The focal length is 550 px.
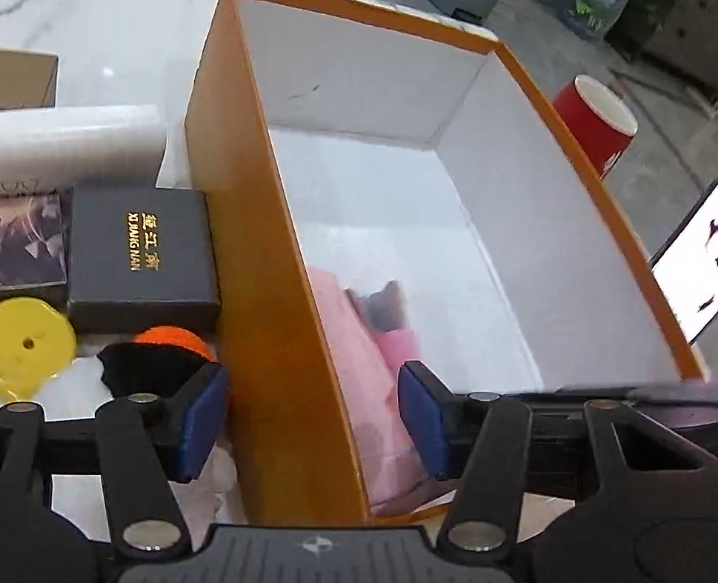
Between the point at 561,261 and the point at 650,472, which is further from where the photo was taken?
the point at 561,261

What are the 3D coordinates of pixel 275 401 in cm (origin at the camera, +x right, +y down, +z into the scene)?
(-2.9, 3.9, 18.9)

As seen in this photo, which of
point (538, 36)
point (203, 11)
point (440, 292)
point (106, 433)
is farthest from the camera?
point (538, 36)

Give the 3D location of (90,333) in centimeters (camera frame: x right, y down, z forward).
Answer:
(-11.9, 2.1, 22.6)

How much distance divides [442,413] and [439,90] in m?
0.314

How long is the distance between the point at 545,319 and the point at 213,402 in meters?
0.270

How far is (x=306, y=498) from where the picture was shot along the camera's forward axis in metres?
0.168

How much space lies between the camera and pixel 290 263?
0.177 meters

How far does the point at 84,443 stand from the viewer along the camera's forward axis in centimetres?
8.5

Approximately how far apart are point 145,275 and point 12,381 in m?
0.075

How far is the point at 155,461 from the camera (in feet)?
0.251

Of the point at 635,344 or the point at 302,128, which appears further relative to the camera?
the point at 302,128

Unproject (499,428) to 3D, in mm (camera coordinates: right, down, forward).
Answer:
(24, 23, 89)

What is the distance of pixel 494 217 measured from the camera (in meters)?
0.373

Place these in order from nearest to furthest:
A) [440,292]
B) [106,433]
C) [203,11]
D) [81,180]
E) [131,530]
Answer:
[131,530]
[106,433]
[81,180]
[440,292]
[203,11]

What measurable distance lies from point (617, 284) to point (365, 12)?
216mm

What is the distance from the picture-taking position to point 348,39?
1.033ft

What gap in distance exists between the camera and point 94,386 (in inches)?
6.09

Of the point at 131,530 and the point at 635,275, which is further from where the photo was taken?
the point at 635,275

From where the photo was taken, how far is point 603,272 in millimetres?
297

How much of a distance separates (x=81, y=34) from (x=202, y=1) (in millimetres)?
124

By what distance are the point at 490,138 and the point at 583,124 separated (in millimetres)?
132

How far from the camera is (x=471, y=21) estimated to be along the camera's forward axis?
60.60 inches
